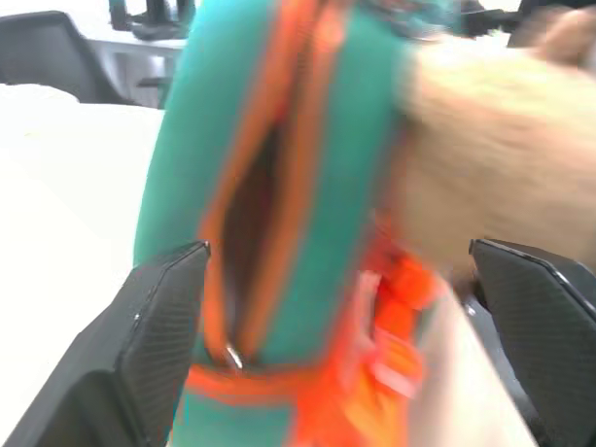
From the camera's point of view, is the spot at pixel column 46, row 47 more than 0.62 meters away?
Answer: yes
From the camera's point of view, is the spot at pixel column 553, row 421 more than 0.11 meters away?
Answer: no
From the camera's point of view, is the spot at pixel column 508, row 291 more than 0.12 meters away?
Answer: no
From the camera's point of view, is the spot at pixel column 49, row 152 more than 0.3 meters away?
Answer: yes
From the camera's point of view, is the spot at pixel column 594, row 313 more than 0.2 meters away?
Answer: no
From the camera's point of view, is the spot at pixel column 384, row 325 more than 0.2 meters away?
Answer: yes
